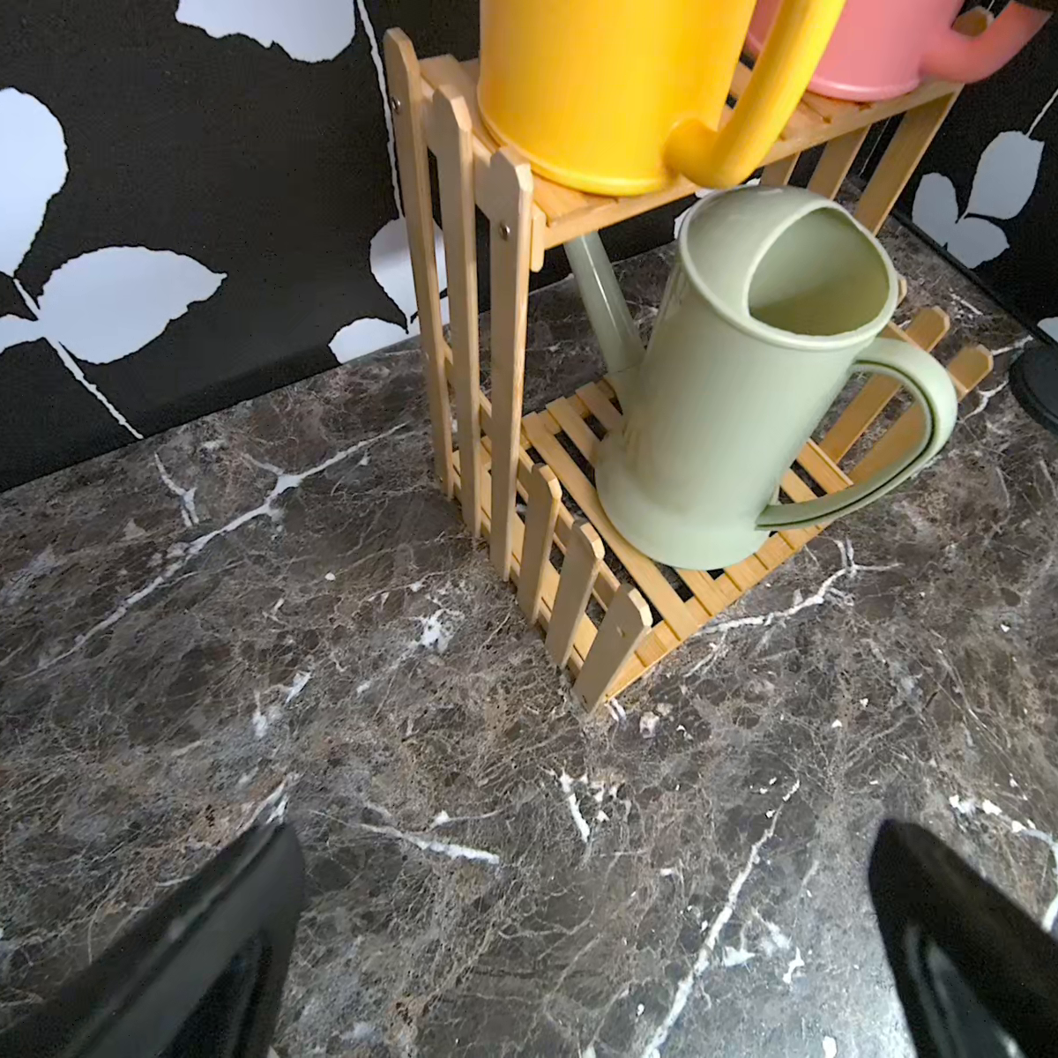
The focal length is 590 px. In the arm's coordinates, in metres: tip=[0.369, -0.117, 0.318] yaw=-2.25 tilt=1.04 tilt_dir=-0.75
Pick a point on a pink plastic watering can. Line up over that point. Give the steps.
Pink plastic watering can: at (894, 41)
Going straight down, the gripper lands at: (526, 897)
Error right in the image ~ 0.132 m
Error up in the image ~ 0.282 m
Image right, in the arm's axes = (cos(yaw), sin(yaw)) = (cos(-2.25), sin(-2.25)) = (-0.628, -0.778)
Image up, in the arm's axes = (-sin(yaw), cos(yaw)) = (0.778, -0.628)
Move = error right * image right + error up * image up = 0.132 * (-0.628, -0.778) + 0.282 * (0.778, -0.628) = (0.136, -0.280) m
Goal = tip + move = (0.369, -0.117) + (0.136, -0.280) = (0.505, -0.397) m
Length of the move = sqrt(0.136**2 + (-0.280)**2) = 0.311 m
Lined up before moving (within 0.02 m)? 0.311 >= 0.02, so no
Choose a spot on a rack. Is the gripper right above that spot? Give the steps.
Rack: at (618, 607)
Going straight down, the gripper lands at: (526, 897)
Error right in the image ~ 0.033 m
Error up in the image ~ 0.104 m
Image right, in the arm's axes = (cos(yaw), sin(yaw)) = (cos(-2.25), sin(-2.25)) = (-0.628, -0.778)
Image up, in the arm's axes = (-sin(yaw), cos(yaw)) = (0.778, -0.628)
Move = error right * image right + error up * image up = 0.033 * (-0.628, -0.778) + 0.104 * (0.778, -0.628) = (0.060, -0.091) m
Goal = tip + move = (0.369, -0.117) + (0.060, -0.091) = (0.429, -0.208) m
Length of the move = sqrt(0.060**2 + (-0.091)**2) = 0.109 m
Lined up (within 0.02 m)? 0.109 >= 0.02, so no
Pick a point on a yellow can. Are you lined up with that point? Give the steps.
Yellow can: at (607, 78)
Going straight down, the gripper lands at: (526, 897)
Error right in the image ~ 0.006 m
Error up in the image ~ 0.199 m
Image right, in the arm's axes = (cos(yaw), sin(yaw)) = (cos(-2.25), sin(-2.25)) = (-0.628, -0.778)
Image up, in the arm's axes = (-sin(yaw), cos(yaw)) = (0.778, -0.628)
Move = error right * image right + error up * image up = 0.006 * (-0.628, -0.778) + 0.199 * (0.778, -0.628) = (0.151, -0.130) m
Goal = tip + move = (0.369, -0.117) + (0.151, -0.130) = (0.520, -0.247) m
Length of the move = sqrt(0.151**2 + (-0.130)**2) = 0.199 m
Lined up (within 0.02 m)? 0.199 >= 0.02, so no
